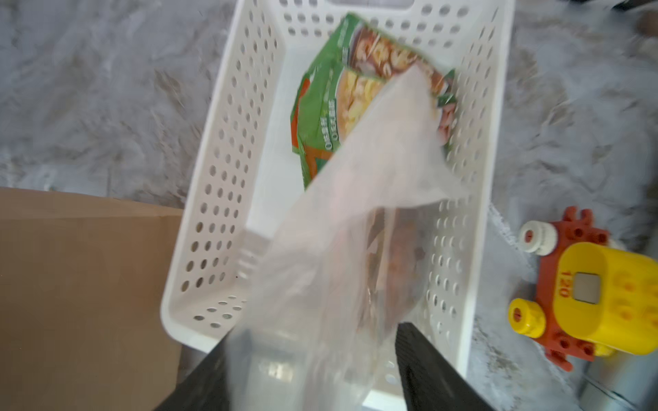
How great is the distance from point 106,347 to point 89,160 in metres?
0.253

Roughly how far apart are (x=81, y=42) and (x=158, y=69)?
5.47 inches

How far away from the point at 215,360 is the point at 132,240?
0.151 meters

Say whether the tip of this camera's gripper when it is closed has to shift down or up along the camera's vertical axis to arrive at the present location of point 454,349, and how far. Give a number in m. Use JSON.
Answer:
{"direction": "down", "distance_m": 0.035}

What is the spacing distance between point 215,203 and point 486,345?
0.891ft

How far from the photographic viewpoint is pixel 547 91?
228mm

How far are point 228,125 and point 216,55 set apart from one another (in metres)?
0.146

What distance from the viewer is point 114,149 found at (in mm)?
293

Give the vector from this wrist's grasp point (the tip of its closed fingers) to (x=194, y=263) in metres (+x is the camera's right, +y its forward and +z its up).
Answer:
(-0.106, 0.093, 0.005)

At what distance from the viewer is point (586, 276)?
0.528ft

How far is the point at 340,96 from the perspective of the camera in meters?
0.193

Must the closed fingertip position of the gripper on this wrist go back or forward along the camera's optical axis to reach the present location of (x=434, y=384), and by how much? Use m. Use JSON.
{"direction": "back", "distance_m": 0.029}

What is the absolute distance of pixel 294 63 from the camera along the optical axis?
267 mm

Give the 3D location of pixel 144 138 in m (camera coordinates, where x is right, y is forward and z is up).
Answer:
(-0.225, 0.288, 0.077)

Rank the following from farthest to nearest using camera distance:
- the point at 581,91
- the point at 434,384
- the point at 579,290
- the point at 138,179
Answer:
the point at 138,179 > the point at 581,91 > the point at 579,290 > the point at 434,384

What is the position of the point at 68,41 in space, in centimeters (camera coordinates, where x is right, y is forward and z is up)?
(-36.3, 32.6, 21.6)

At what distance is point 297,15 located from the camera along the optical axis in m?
0.233

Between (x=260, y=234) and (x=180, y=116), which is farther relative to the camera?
(x=180, y=116)

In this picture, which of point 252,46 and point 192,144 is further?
point 192,144

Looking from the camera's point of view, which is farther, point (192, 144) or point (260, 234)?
point (192, 144)

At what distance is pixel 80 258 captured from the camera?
13.7 cm

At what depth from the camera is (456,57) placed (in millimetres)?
227

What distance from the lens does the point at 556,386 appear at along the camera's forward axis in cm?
19.8

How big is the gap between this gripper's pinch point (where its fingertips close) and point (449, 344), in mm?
106

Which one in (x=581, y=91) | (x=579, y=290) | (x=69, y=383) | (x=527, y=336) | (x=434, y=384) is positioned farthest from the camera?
(x=581, y=91)

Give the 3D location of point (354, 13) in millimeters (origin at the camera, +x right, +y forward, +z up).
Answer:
(28, 214, 166)

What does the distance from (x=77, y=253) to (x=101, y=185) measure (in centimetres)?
21.3
